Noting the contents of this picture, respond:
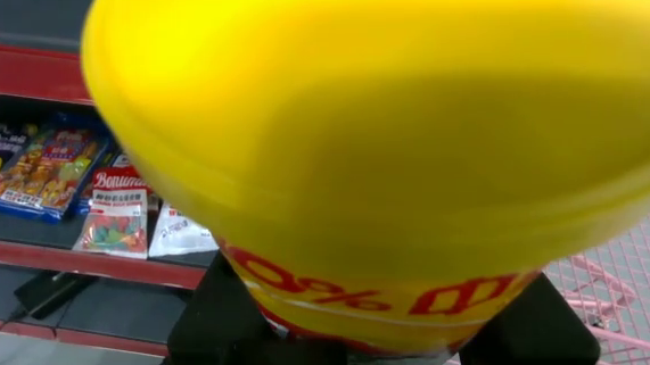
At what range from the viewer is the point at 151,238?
648 millimetres

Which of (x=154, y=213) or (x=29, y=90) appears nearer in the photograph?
(x=29, y=90)

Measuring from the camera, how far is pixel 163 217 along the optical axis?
25.73 inches

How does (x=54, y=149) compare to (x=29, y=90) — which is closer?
(x=29, y=90)

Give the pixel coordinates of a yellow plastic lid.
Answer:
(388, 122)

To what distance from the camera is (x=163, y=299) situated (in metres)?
0.983

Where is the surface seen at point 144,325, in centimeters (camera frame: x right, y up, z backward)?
(-46.0, -36.4, -95.0)

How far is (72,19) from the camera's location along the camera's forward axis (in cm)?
32.3

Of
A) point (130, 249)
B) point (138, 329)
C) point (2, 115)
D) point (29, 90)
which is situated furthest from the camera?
point (138, 329)

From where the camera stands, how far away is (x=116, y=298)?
3.222 ft

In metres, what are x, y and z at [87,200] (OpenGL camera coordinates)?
(-0.434, -0.033, -0.681)

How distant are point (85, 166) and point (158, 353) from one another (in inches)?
21.01

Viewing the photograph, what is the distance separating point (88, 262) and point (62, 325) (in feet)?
1.482

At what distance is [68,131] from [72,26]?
525 millimetres

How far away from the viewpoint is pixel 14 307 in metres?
0.947

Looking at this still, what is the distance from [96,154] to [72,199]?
0.335ft

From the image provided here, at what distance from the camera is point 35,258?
660 millimetres

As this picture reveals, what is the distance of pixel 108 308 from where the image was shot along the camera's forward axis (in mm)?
969
